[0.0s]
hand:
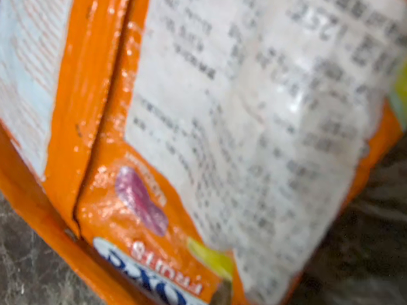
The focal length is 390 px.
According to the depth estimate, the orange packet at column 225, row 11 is 6.4 centimetres from the camera.
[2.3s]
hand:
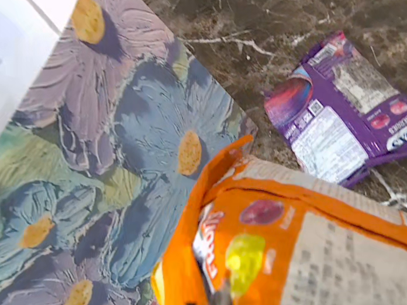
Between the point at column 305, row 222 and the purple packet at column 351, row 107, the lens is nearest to the point at column 305, row 222.
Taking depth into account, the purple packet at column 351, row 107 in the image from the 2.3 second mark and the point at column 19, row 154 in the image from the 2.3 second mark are 28.0 centimetres apart.
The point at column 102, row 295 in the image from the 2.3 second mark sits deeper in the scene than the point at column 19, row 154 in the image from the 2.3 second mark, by 9.3 centimetres.
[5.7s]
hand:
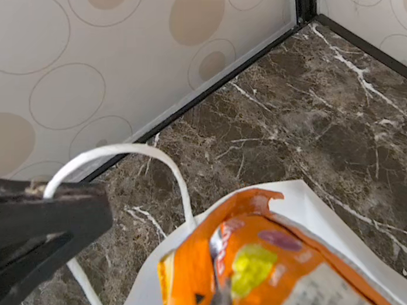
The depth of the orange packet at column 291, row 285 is 8.5 centimetres.
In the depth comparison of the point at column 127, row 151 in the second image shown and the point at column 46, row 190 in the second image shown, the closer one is the point at column 46, row 190 in the second image shown.
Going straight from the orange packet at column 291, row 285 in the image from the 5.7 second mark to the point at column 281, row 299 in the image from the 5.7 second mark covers 0.4 centimetres.
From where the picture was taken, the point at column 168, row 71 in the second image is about 29.8 centimetres away.
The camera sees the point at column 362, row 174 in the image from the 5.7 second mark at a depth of 51.0 centimetres.
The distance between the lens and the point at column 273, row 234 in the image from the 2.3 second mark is 9.5 centimetres.
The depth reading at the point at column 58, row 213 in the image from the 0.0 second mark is 11.1 centimetres.
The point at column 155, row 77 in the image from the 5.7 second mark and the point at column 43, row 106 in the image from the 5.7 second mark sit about 17.0 centimetres from each other.
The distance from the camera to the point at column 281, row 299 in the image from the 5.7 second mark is 8.2 centimetres.
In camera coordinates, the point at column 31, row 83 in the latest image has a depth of 52.8 centimetres.
